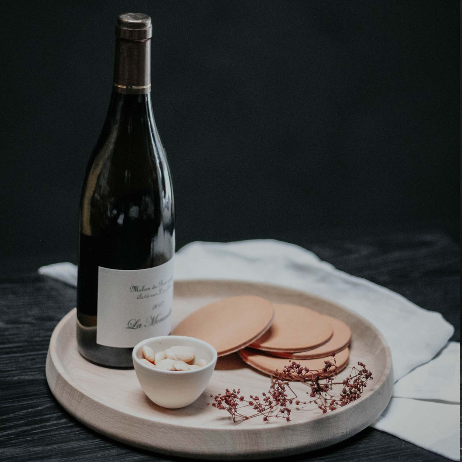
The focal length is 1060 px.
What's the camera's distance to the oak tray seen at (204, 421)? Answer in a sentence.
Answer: The image puts the oak tray seen at (204, 421) at a depth of 83 cm.
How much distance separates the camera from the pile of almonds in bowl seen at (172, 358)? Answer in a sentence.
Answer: From the viewpoint of this photo, the pile of almonds in bowl seen at (172, 358) is 84 cm away.
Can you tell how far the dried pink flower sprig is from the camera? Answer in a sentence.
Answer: The dried pink flower sprig has a depth from the camera of 83 cm.
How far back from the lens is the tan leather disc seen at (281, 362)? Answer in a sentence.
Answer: The distance from the camera to the tan leather disc seen at (281, 362) is 91 cm.
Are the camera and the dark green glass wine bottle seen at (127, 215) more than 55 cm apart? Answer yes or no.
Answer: Yes.
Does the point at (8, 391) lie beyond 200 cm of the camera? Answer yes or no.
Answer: No.
